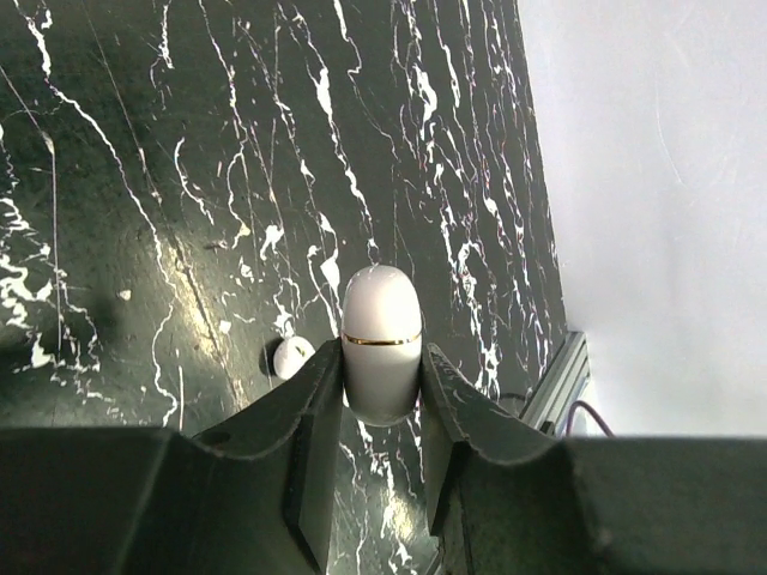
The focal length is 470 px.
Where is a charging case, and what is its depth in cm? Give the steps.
Pixel: (381, 314)
Endpoints: (381, 265), (381, 427)
Size in the image = 427 - 265 = 162 px
Actual size ≈ 4.6 cm
Depth = focal length * actual size / size in the image = 470 * 4.6 / 162 = 13.3 cm
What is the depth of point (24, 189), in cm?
16.2
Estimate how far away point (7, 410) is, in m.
0.157
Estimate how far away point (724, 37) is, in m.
0.510
